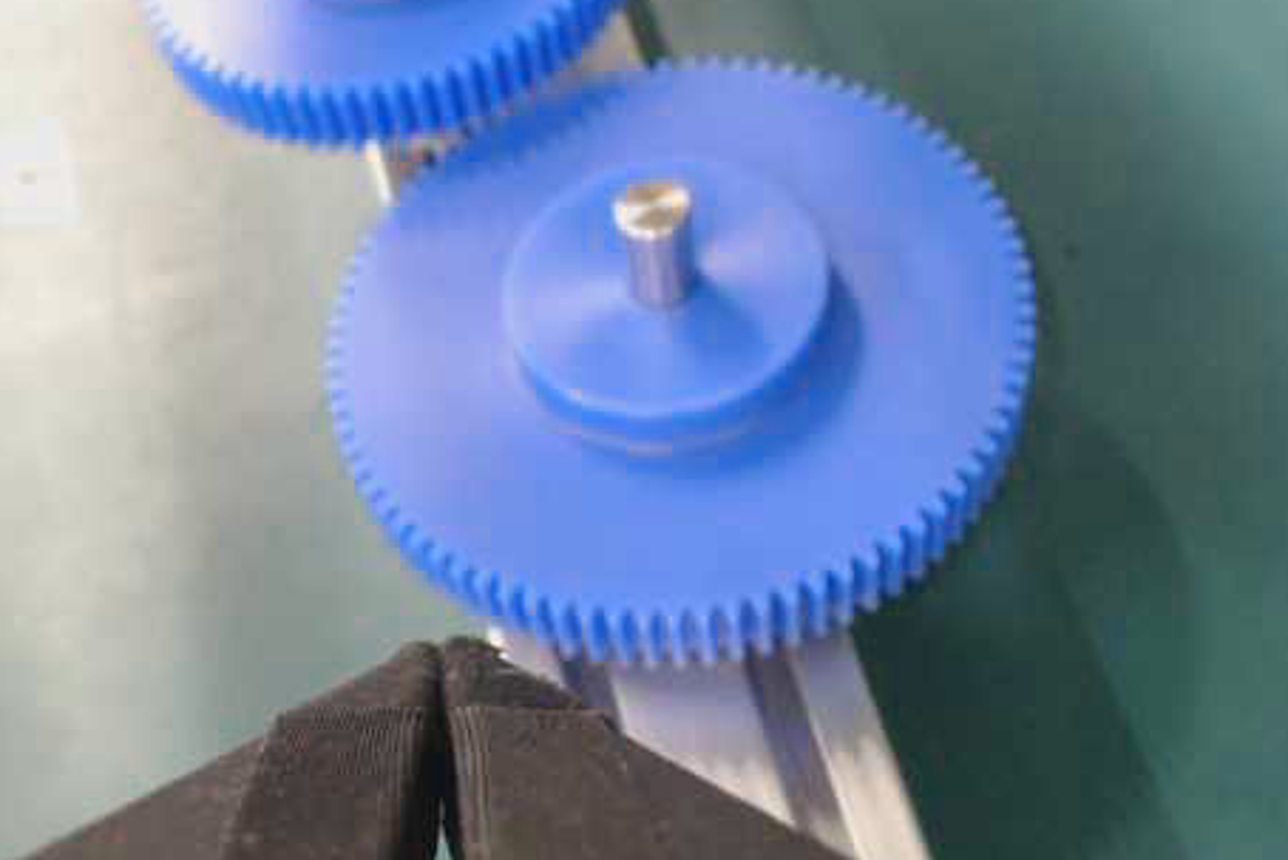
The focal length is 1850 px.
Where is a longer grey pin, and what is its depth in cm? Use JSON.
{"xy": [656, 236], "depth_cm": 28.6}
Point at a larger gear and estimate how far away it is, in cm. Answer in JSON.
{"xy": [687, 361], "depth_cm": 29.5}
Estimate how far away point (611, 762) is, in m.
0.123
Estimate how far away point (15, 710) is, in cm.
36.0
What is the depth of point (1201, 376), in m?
0.346
